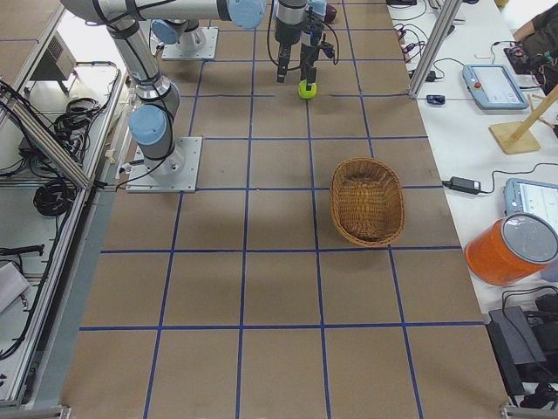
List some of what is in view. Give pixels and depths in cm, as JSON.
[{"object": "aluminium frame post", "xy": [445, 19], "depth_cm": 110.5}, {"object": "black power adapter", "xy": [468, 186], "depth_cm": 125.3}, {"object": "small blue device", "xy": [432, 99], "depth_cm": 149.1}, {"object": "wooden stand", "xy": [516, 137], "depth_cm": 136.5}, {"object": "wicker basket", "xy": [367, 199], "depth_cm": 113.6}, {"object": "black laptop stand", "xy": [524, 344], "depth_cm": 90.3}]
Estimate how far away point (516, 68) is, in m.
1.604
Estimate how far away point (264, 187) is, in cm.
118.6
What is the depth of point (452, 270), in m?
1.026
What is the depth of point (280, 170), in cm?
122.5
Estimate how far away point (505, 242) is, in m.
0.932
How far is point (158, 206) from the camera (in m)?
1.151
